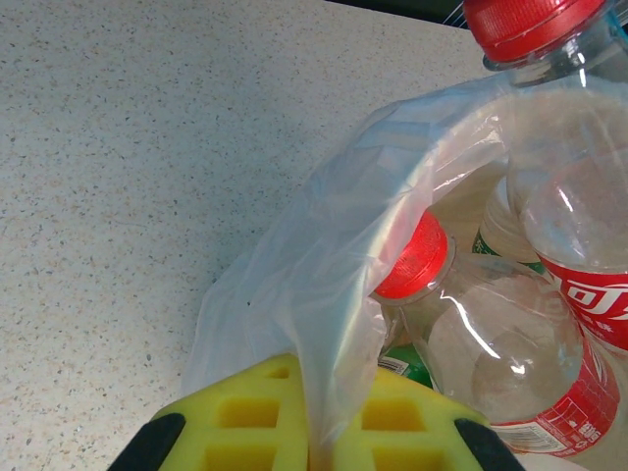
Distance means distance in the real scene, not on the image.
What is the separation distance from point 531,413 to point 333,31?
1.625 feet

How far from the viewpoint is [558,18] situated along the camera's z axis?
0.287 feet

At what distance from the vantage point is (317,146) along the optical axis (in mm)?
444

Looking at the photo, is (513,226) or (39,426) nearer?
(513,226)

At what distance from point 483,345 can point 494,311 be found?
1.1 centimetres

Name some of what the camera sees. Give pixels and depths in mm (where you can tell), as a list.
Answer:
- red-capped bottle (491, 342): 119 mm
- clear bag liner (343, 294)

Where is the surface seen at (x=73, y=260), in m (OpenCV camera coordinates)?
(-0.202, 0.021, 0.317)

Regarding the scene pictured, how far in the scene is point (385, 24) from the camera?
0.54 meters

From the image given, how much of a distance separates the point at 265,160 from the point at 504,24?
13.28 inches

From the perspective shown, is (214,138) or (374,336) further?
(214,138)

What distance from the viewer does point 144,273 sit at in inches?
13.28

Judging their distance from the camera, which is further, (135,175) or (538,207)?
(135,175)

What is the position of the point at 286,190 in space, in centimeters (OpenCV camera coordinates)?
(-3.0, -4.8, 41.4)

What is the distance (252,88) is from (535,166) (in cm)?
36.6

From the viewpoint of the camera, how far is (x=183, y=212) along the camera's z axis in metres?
0.36

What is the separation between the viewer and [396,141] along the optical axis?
4.26 inches

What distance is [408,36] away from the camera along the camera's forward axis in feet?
1.82

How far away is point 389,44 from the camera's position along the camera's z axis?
0.53 metres
